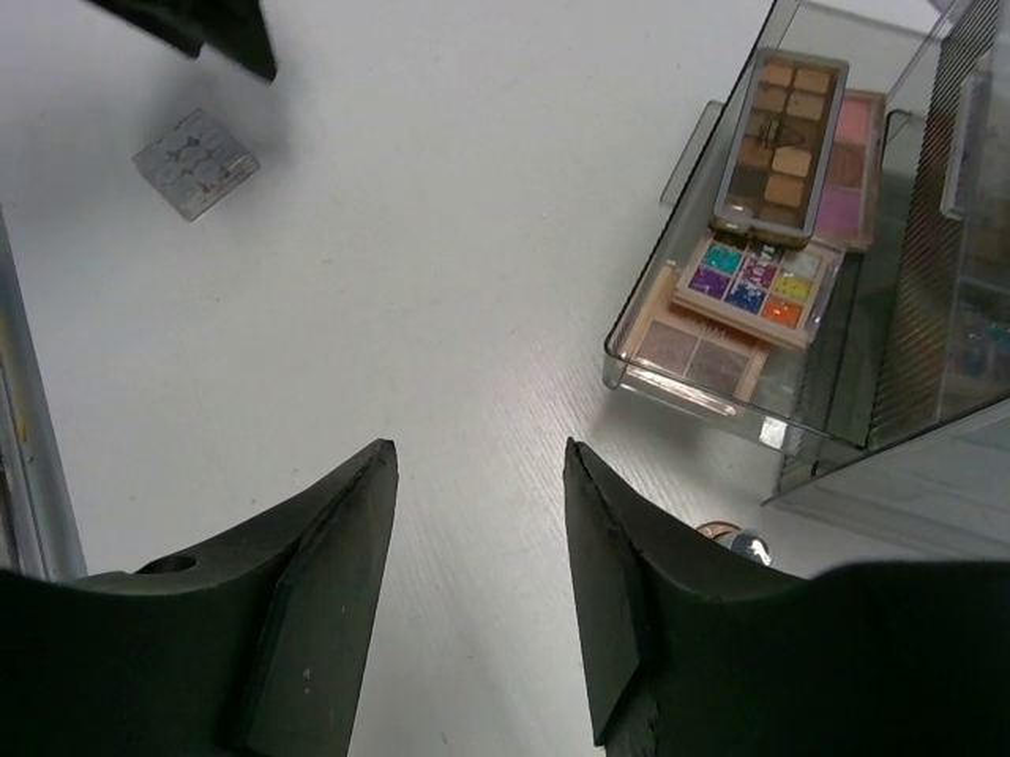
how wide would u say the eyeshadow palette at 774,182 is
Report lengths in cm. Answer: roughly 5.1 cm
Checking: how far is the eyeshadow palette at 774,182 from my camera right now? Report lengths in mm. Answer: roughly 335 mm
